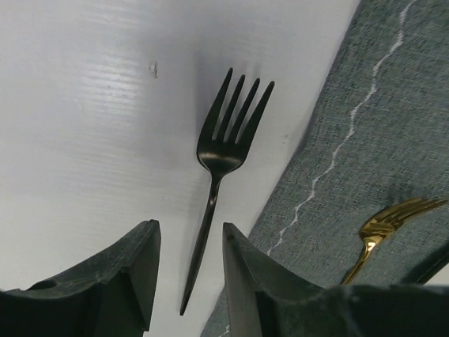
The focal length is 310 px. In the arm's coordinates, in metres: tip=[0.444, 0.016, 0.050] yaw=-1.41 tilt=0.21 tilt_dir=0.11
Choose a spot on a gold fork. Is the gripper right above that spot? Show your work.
Gold fork: pixel (384, 223)
Spot straight below the gripper: (191, 182)
Gap right in the picture ≈ 0.123 m
Gap up in the picture ≈ -0.031 m
Picture right, in the arm's axes = (cos(yaw), sin(yaw)) = (cos(-1.41), sin(-1.41)) = (0.160, -0.987)
Picture up, in the arm's axes = (-sin(yaw), cos(yaw)) = (0.987, 0.160)
Move = gap right × picture right + gap up × picture up = 0.123 × (0.160, -0.987) + (-0.031) × (0.987, 0.160) = (-0.011, -0.126) m
Target = tip + move = (0.444, 0.016) + (-0.011, -0.126) = (0.433, -0.110) m
Distance to move = √((-0.011)² + (-0.126)²) = 0.126 m
Lined up (within 0.02 m)? 0.126 ≥ 0.02, so no
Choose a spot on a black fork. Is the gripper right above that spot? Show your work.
Black fork: pixel (221, 153)
Spot straight below the gripper: (191, 182)
Gap right in the picture ≈ 0.016 m
Gap up in the picture ≈ 0.024 m
Picture right, in the arm's axes = (cos(yaw), sin(yaw)) = (cos(-1.41), sin(-1.41)) = (0.160, -0.987)
Picture up, in the arm's axes = (-sin(yaw), cos(yaw)) = (0.987, 0.160)
Move = gap right × picture right + gap up × picture up = 0.016 × (0.160, -0.987) + 0.024 × (0.987, 0.160) = (0.026, -0.012) m
Target = tip + move = (0.444, 0.016) + (0.026, -0.012) = (0.470, 0.004) m
Distance to move = √(0.026² + (-0.012)²) = 0.029 m
Lined up (within 0.02 m)? 0.029 ≥ 0.02, so no
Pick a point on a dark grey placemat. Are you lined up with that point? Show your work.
Dark grey placemat: pixel (374, 153)
Spot straight below the gripper: (191, 182)
Gap right in the picture ≈ 0.098 m
Gap up in the picture ≈ 0.019 m
Picture right, in the arm's axes = (cos(yaw), sin(yaw)) = (cos(-1.41), sin(-1.41)) = (0.160, -0.987)
Picture up, in the arm's axes = (-sin(yaw), cos(yaw)) = (0.987, 0.160)
Move = gap right × picture right + gap up × picture up = 0.098 × (0.160, -0.987) + 0.019 × (0.987, 0.160) = (0.034, -0.094) m
Target = tip + move = (0.444, 0.016) + (0.034, -0.094) = (0.478, -0.078) m
Distance to move = √(0.034² + (-0.094)²) = 0.100 m
Lined up (within 0.02 m)? 0.100 ≥ 0.02, so no
